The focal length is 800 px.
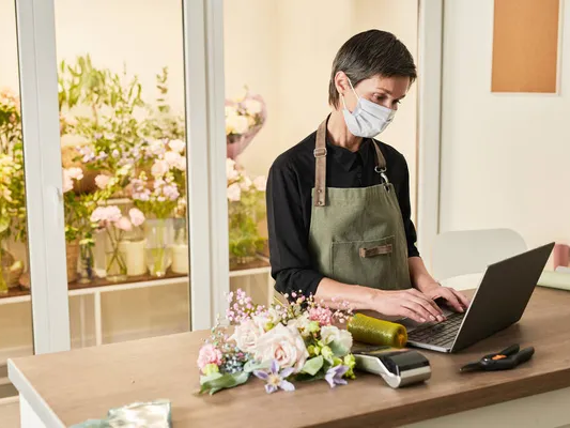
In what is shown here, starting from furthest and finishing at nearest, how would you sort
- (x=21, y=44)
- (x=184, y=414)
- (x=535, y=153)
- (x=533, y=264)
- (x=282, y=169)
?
(x=535, y=153), (x=21, y=44), (x=282, y=169), (x=533, y=264), (x=184, y=414)

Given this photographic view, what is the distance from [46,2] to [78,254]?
3.35 feet

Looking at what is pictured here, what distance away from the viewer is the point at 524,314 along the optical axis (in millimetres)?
2030

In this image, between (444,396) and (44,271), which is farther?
(44,271)

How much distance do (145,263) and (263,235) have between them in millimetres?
568

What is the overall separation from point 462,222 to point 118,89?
6.13 ft

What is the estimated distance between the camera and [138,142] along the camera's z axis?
3.45 m

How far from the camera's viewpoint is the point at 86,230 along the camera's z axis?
3.37 metres

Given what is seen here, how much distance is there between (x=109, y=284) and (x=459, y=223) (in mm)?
1813

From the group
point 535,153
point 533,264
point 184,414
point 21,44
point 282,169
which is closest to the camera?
point 184,414

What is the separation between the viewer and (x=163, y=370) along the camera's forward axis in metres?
1.60

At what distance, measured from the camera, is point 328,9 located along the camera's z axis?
379cm

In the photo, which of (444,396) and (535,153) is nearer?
(444,396)

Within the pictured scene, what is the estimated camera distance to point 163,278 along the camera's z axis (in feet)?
11.8

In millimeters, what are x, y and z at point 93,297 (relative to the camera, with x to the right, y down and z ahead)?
(-818, 359, 3431)

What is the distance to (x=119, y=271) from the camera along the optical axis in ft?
11.5

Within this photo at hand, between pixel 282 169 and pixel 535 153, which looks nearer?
pixel 282 169

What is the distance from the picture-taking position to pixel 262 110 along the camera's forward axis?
145 inches

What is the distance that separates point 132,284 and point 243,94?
38.6 inches

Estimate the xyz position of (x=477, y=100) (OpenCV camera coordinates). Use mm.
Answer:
(953, -564, 3973)

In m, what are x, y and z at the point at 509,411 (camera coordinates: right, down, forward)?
(0.44, 0.39, 1.57)

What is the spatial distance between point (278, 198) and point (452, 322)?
0.57m

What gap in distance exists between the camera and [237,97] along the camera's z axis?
363cm
